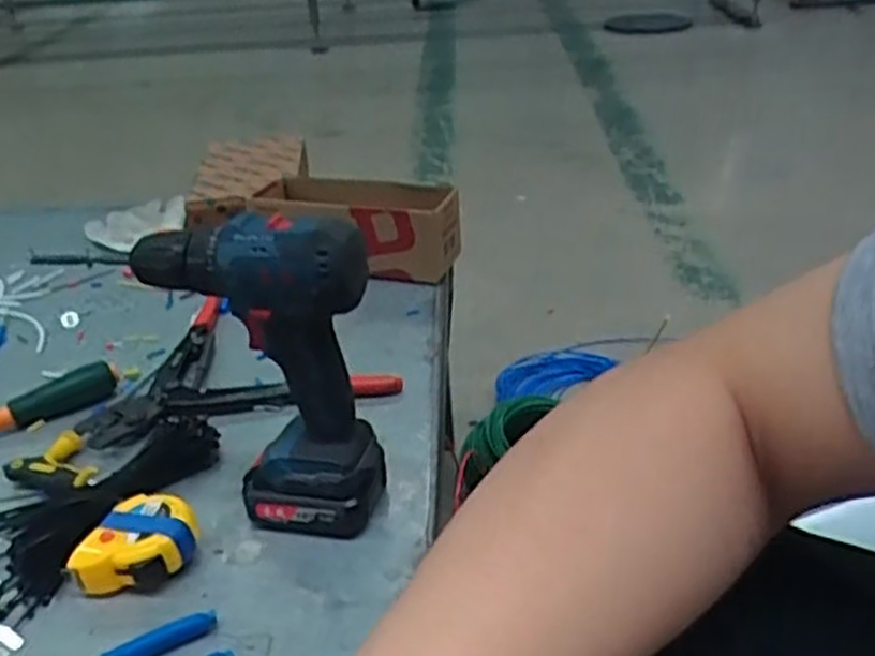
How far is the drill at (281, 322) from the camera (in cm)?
58.2
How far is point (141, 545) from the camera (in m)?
0.558
